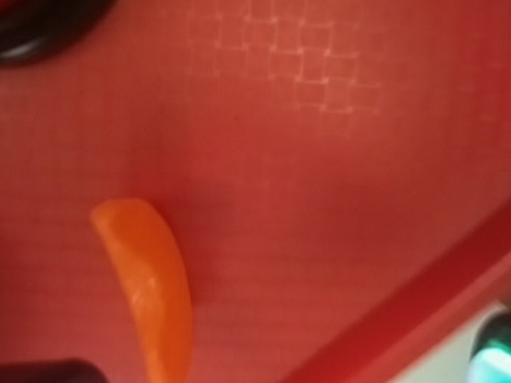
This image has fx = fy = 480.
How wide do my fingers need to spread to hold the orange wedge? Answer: 0.7 inches
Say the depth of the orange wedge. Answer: 5.3 inches
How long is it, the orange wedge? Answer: 2.2 inches
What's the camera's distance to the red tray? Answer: 6.1 inches
